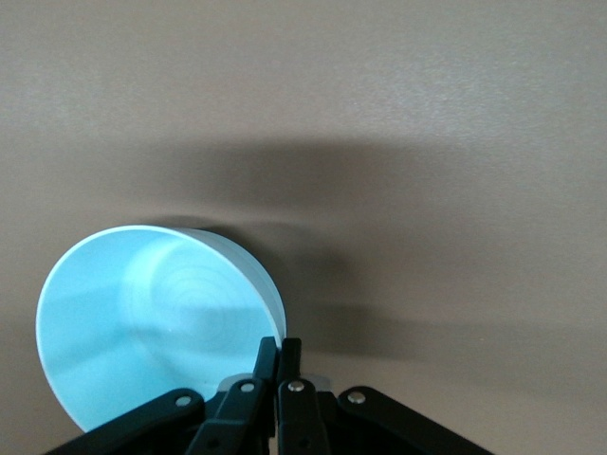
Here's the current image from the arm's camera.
**Question:** Which one is farther, camera-wise: pixel (480, 438) or pixel (468, 39)?
**Answer:** pixel (480, 438)

**Question:** Which one is farther, camera-wise: pixel (167, 260) or pixel (323, 154)?
**Answer:** pixel (167, 260)

**Question:** Which one is farther, camera-wise: pixel (28, 71) or pixel (303, 429)?
**Answer:** pixel (28, 71)

**Question:** How far from the camera would you say pixel (294, 341) is? In inches, please.
**Answer:** 6.3 inches

**Question:** how far away is pixel (28, 71) from pixel (468, 39)
In inches, please.
**Answer:** 8.4 inches

